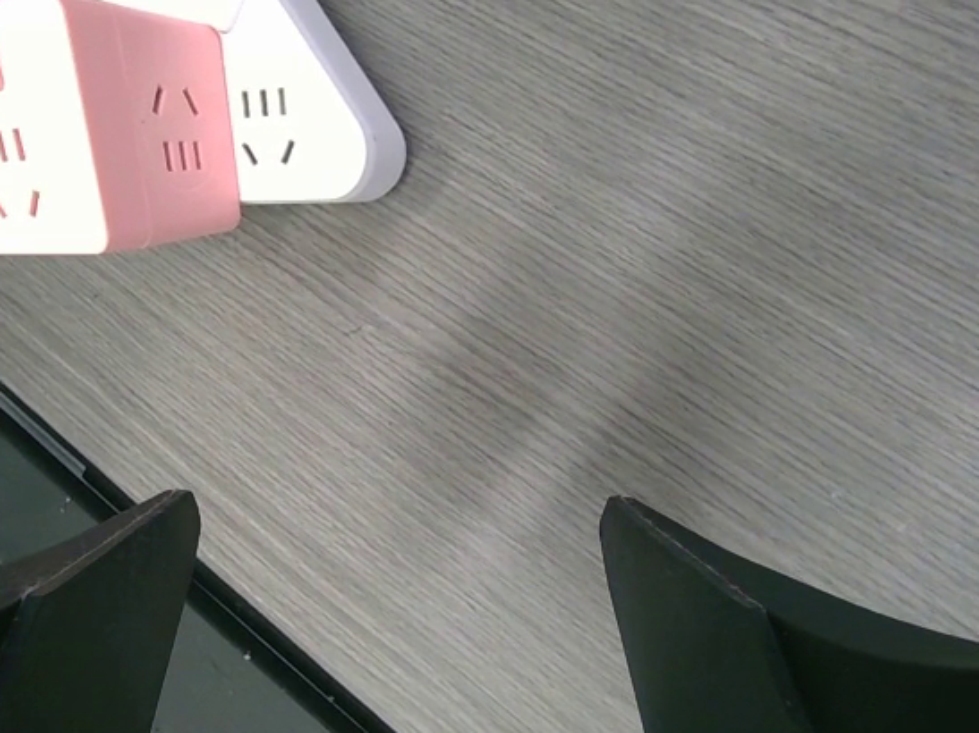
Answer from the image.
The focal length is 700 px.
Lateral offset, tool tip to the power strip at pixel x=303, y=124 in centimeters? Tell me briefly.

Should be 2.9 cm to the left.

How far ahead of the fingertips is the power strip at pixel x=303, y=124, measured along the gripper's pointing direction in centimeters? Tell me briefly.

About 12.0 cm along the axis.

